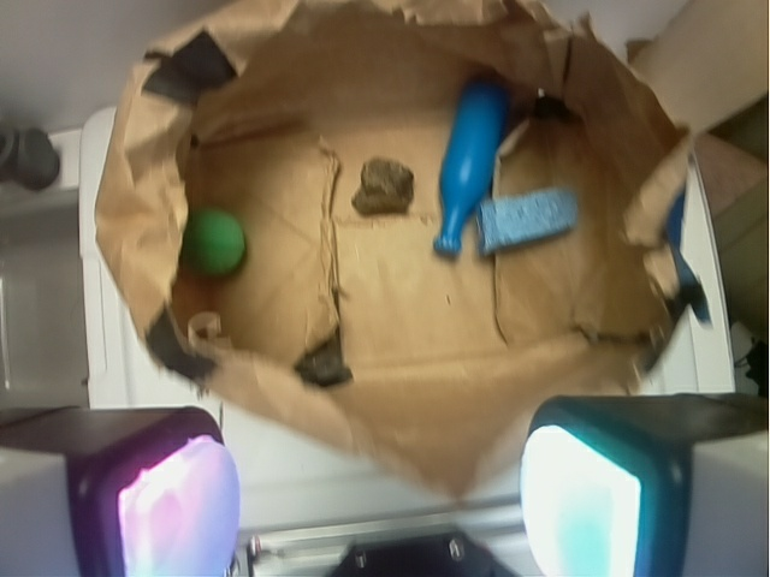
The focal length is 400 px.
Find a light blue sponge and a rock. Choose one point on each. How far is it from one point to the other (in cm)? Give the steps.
Light blue sponge: at (527, 220), depth ≈ 23.7 cm
Rock: at (384, 186), depth ≈ 23.9 cm
Offset in the image plane ≈ 8.9 cm
Depth offset = 23.9 - 23.7 = 0.2 cm
Straight-line distance = sqrt(offset in the image plane^2 + depth offset^2) = sqrt(8.9^2 + 0.2^2) = 8.9 cm
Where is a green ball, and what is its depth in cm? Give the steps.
Location: (214, 242)
Edges: (214, 209), (214, 277)
Apparent size = 277 - 209 = 68 px
True size ≈ 4.1 cm
Depth = focal length * true size / apparent size = 400 * 4.1 / 68 = 24.1 cm
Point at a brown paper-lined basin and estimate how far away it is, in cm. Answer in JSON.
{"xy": [132, 228], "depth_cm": 16.2}
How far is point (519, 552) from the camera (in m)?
0.247
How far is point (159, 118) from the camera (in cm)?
15.8
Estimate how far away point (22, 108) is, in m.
0.257
